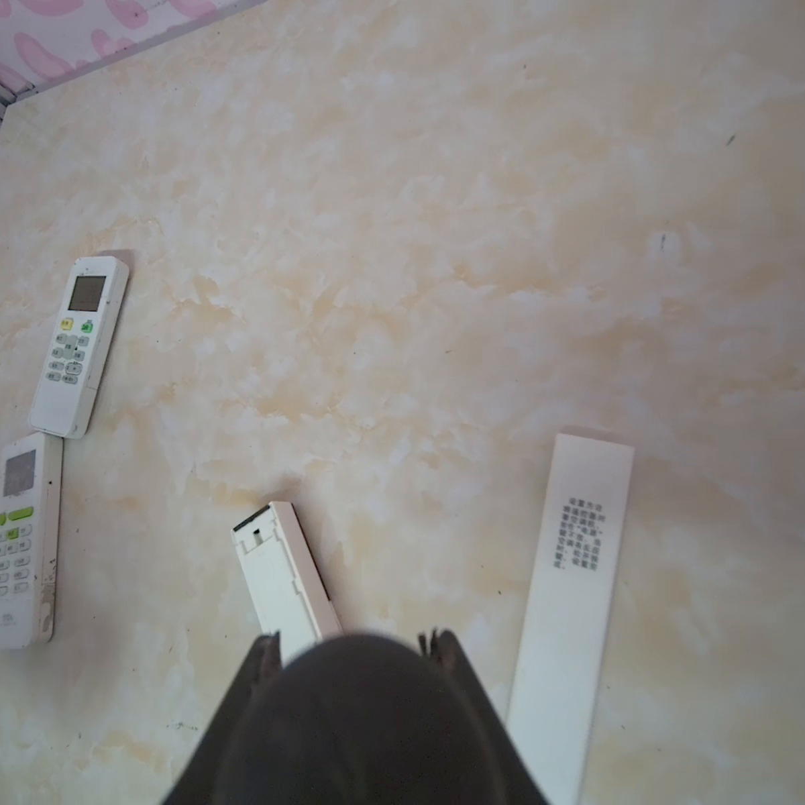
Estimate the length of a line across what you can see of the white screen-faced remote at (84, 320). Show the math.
Physical size ≈ 13.0 cm
Edges: (53, 434), (102, 256)
Size in the image = √((102 - 53)² + (434 - 256)²) = 185 px
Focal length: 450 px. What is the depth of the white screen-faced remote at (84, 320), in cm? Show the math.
Distance = focal length × physical size / size in the image = 450 × 13.0 / 185 = 31.6 cm
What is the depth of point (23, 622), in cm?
29.9
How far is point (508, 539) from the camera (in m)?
0.197
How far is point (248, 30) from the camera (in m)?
0.353
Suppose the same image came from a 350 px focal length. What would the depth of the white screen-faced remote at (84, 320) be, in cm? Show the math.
Distance = focal length × physical size / size in the image = 350 × 13.0 / 185 = 24.6 cm
